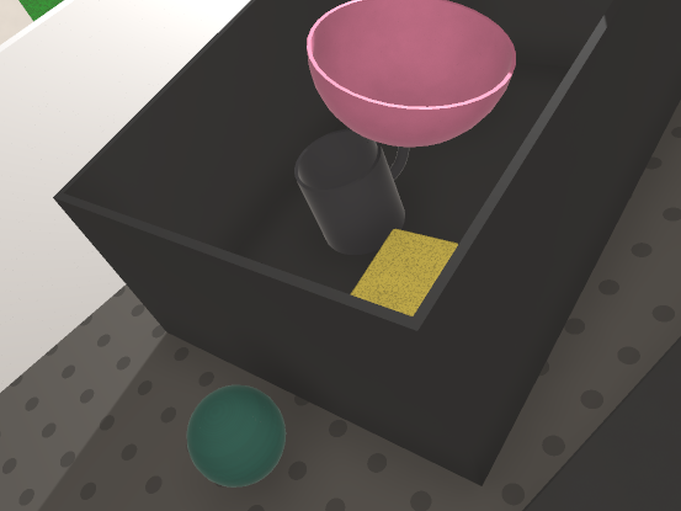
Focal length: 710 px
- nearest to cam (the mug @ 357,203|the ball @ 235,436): The ball
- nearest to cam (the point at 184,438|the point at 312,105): The point at 184,438
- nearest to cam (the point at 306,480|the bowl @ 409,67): The point at 306,480
